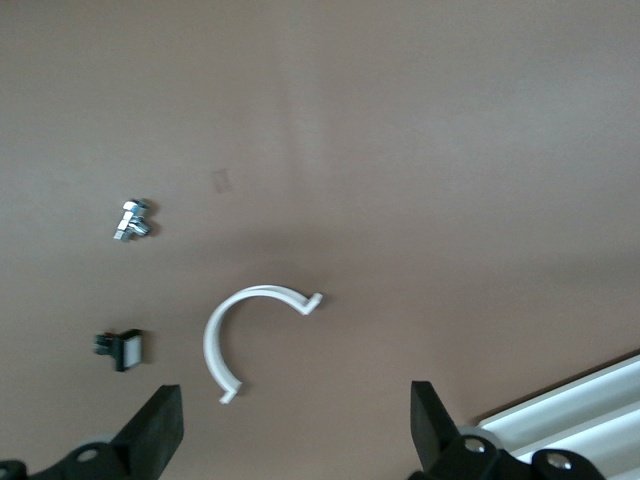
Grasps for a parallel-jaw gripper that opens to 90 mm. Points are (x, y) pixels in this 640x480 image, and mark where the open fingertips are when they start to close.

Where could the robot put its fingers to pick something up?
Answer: [[117, 327], [135, 370]]

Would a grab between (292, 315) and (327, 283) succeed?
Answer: Yes

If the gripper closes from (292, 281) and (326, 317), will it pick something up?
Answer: No

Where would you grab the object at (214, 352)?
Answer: [[216, 297], [234, 313]]

